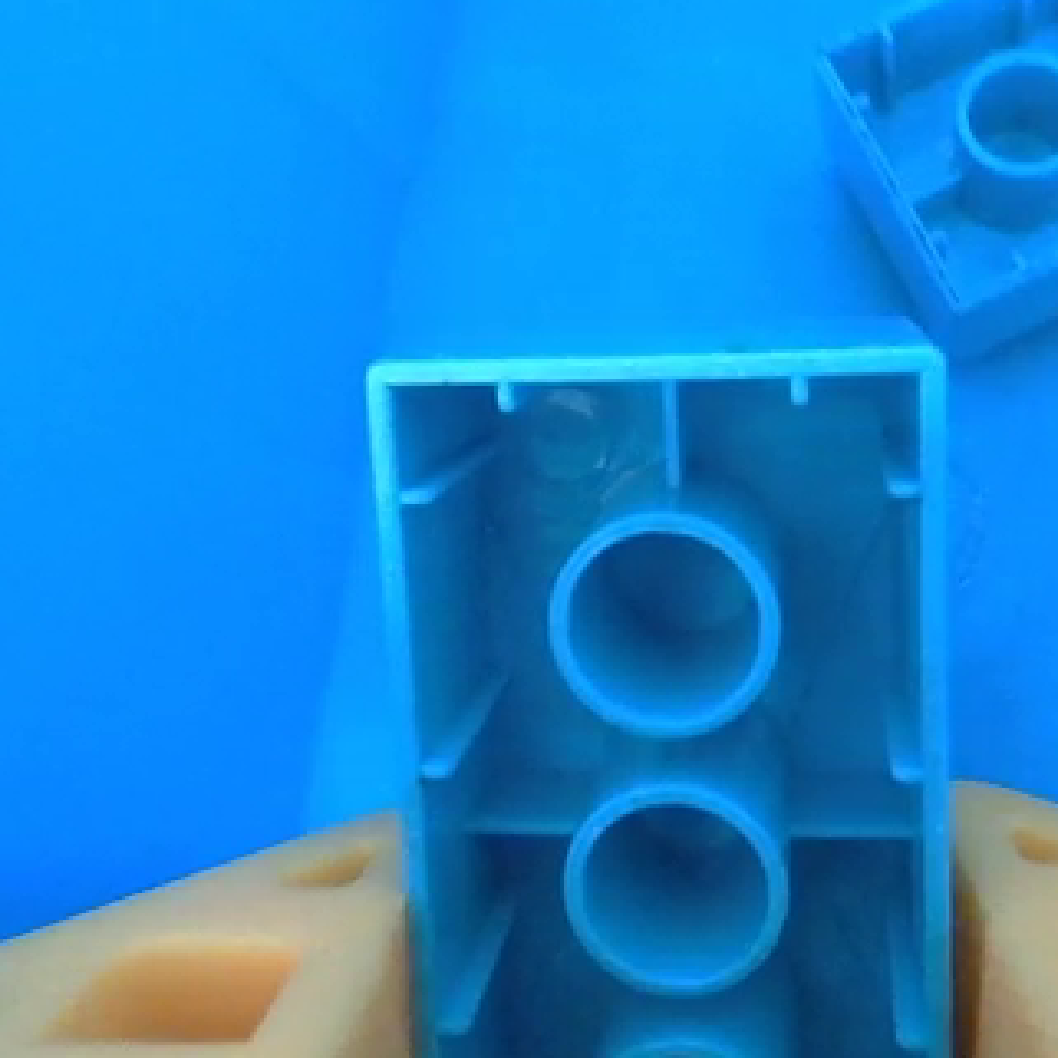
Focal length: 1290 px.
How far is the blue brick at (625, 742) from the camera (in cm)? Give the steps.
Physical size ≈ 3.1 cm
Opposite edges: (416, 744), (943, 739)
Apparent size = √((943 − 416)² + (744 − 739)²) = 527 px
Distance from the camera = focal length × physical size / apparent size = 1290 × 3.1 / 527 = 7.6 cm
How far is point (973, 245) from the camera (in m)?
0.139
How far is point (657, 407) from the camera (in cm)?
8.3
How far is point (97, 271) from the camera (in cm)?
10.5
